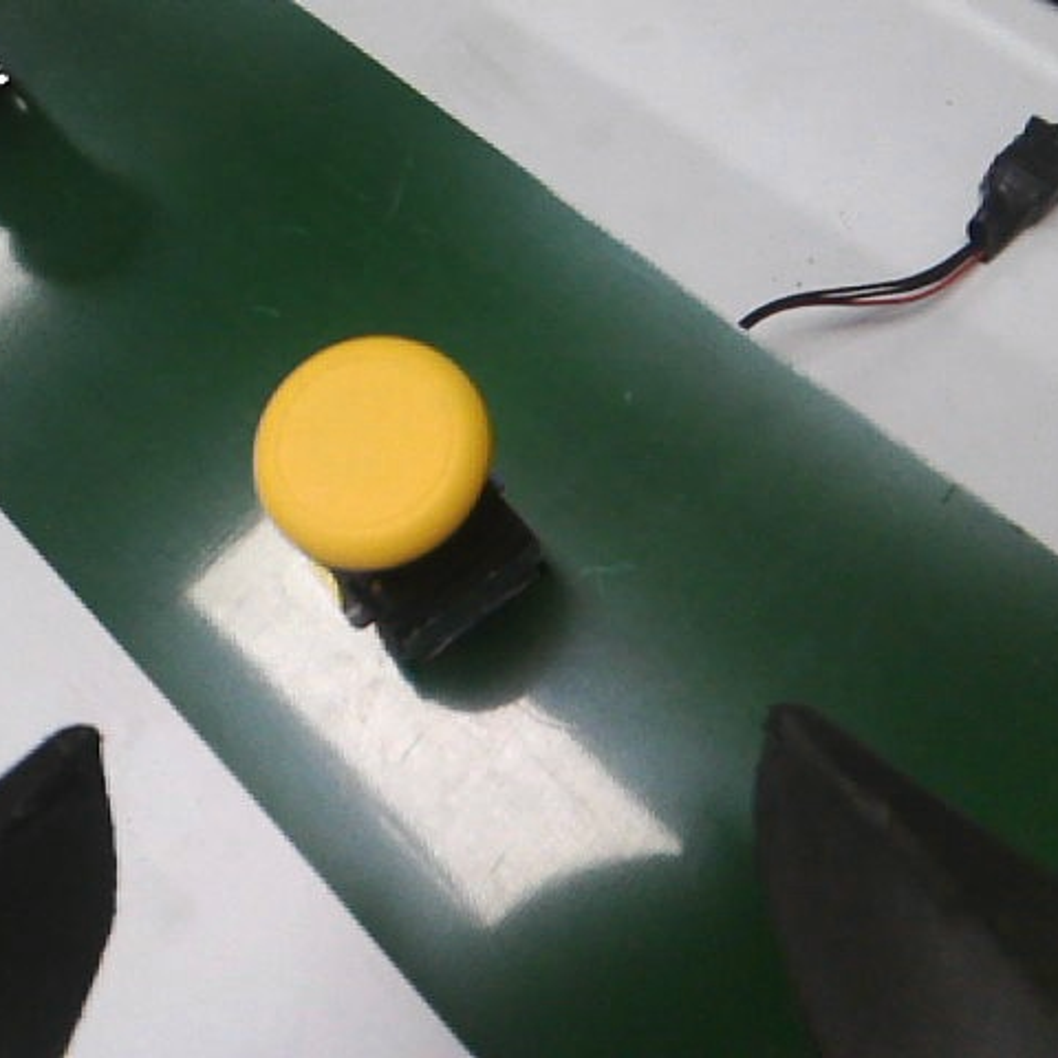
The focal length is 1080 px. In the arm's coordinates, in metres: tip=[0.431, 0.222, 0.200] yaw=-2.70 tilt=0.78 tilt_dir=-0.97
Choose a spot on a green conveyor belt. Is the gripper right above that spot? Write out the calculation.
Green conveyor belt: at (217, 199)
Spot straight below the gripper: (537, 877)
Error right in the picture ≈ -0.072 m
Error up in the picture ≈ 0.166 m
Picture right, in the arm's axes = (cos(yaw), sin(yaw)) = (cos(-2.70), sin(-2.70)) = (-0.904, -0.427)
Picture up, in the arm's axes = (-sin(yaw), cos(yaw)) = (0.427, -0.904)
Move = error right · picture right + error up · picture up = -0.072 · (-0.904, -0.427) + 0.166 · (0.427, -0.904) = (0.136, -0.119) m
Target = tip + move = (0.431, 0.222) + (0.136, -0.119) = (0.567, 0.103) m
Distance to move = √(0.136² + (-0.119)²) = 0.181 m
Lined up (within 0.02 m)? 0.181 ≥ 0.02, so no
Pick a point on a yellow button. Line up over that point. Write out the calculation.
Yellow button: at (373, 450)
Spot straight below the gripper: (537, 877)
Error right in the picture ≈ -0.017 m
Error up in the picture ≈ 0.059 m
Picture right, in the arm's axes = (cos(yaw), sin(yaw)) = (cos(-2.70), sin(-2.70)) = (-0.904, -0.427)
Picture up, in the arm's axes = (-sin(yaw), cos(yaw)) = (0.427, -0.904)
Move = error right · picture right + error up · picture up = -0.017 · (-0.904, -0.427) + 0.059 · (0.427, -0.904) = (0.041, -0.046) m
Target = tip + move = (0.431, 0.222) + (0.041, -0.046) = (0.472, 0.176) m
Distance to move = √(0.041² + (-0.046)²) = 0.062 m
Lined up before the move (within 0.02 m)? 0.062 ≥ 0.02, so no
